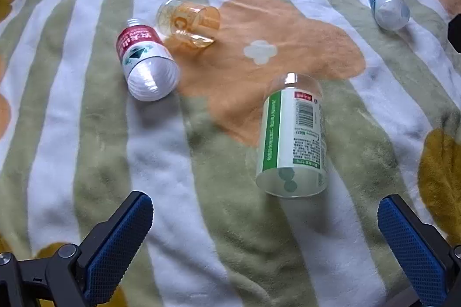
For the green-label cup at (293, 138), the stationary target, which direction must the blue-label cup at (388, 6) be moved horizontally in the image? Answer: left
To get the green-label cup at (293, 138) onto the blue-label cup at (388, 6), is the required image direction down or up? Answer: up
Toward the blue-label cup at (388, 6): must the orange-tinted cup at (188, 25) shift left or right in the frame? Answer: right
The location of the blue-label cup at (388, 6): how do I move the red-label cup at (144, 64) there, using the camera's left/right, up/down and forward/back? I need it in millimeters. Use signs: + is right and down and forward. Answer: (+318, -117, +102)
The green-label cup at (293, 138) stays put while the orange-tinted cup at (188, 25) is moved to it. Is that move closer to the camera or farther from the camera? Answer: closer
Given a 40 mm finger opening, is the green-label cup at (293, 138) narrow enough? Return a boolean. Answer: False
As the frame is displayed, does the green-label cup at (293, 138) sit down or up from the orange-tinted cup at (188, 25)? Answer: down
